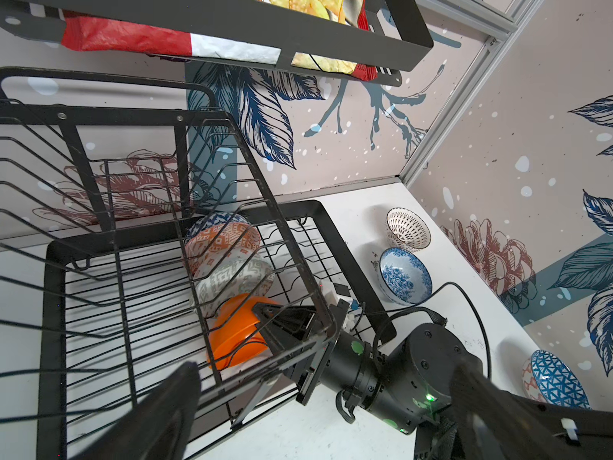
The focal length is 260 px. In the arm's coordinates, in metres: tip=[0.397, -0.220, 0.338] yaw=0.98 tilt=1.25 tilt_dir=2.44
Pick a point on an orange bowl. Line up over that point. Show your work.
Orange bowl: pixel (226, 337)
Where the gripper would land: (236, 457)
Offset right in the picture ≈ -0.039 m
Offset up in the picture ≈ 0.093 m
Picture right, in the arm's axes = (cos(yaw), sin(yaw)) = (cos(0.98), sin(0.98)) = (0.557, 0.830)
Picture up, in the arm's axes = (-sin(yaw), cos(yaw)) = (-0.830, 0.557)
Move = offset right * picture right + offset up * picture up = -0.039 * (0.557, 0.830) + 0.093 * (-0.830, 0.557) = (-0.099, 0.019) m
New position = tip + move = (0.397, -0.220) + (-0.099, 0.019) = (0.298, -0.201) m
Distance to move = sqrt((-0.099)^2 + 0.019^2) = 0.101 m
Already lined up (within 0.02 m)? 0.101 >= 0.02, so no
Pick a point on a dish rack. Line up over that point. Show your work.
Dish rack: pixel (81, 320)
Where the gripper would land: (236, 457)
Offset right in the picture ≈ -0.227 m
Offset up in the picture ≈ 0.126 m
Picture right, in the arm's axes = (cos(yaw), sin(yaw)) = (cos(0.98), sin(0.98)) = (0.557, 0.830)
Picture up, in the arm's axes = (-sin(yaw), cos(yaw)) = (-0.830, 0.557)
Move = offset right * picture right + offset up * picture up = -0.227 * (0.557, 0.830) + 0.126 * (-0.830, 0.557) = (-0.231, -0.118) m
New position = tip + move = (0.397, -0.220) + (-0.231, -0.118) = (0.166, -0.338) m
Distance to move = sqrt((-0.231)^2 + (-0.118)^2) = 0.259 m
Already lined up (within 0.02 m)? 0.259 >= 0.02, so no
